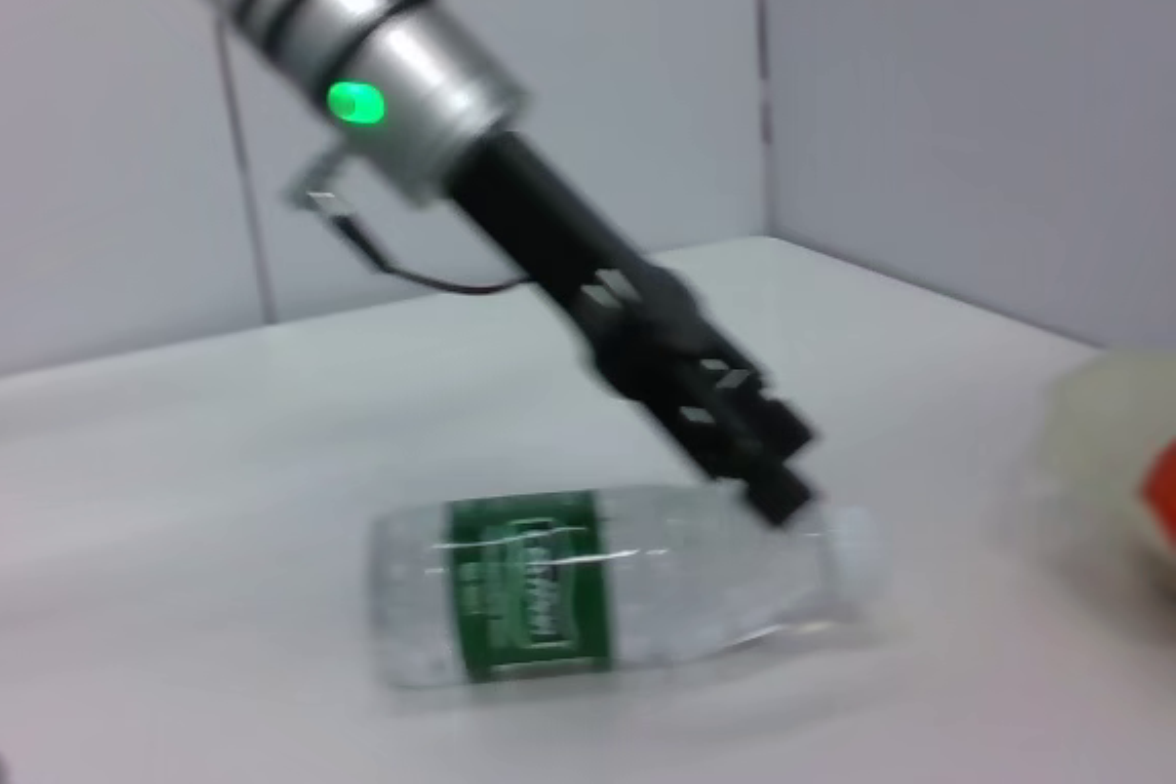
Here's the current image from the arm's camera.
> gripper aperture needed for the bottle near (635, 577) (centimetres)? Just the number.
5.9
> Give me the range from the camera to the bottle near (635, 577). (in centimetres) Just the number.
40.8
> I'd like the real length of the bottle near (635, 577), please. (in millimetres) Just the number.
175
